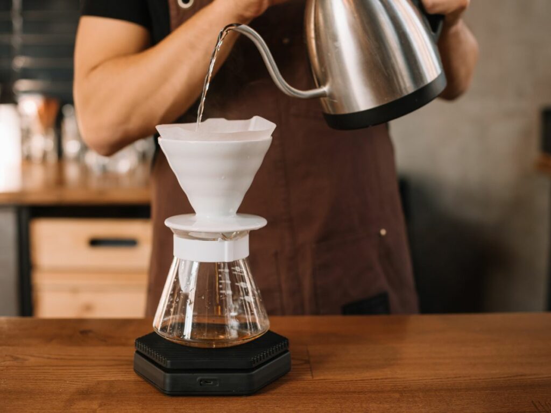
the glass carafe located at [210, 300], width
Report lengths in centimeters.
11.9 cm
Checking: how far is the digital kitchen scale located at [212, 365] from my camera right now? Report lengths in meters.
0.955 m
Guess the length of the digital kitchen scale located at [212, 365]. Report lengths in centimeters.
15.8 cm
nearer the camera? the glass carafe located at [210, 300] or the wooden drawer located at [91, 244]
the glass carafe
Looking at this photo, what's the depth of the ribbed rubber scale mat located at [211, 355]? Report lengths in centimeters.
96.7 cm
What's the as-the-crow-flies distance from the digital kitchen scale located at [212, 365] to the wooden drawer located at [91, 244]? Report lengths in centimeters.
135.3 cm
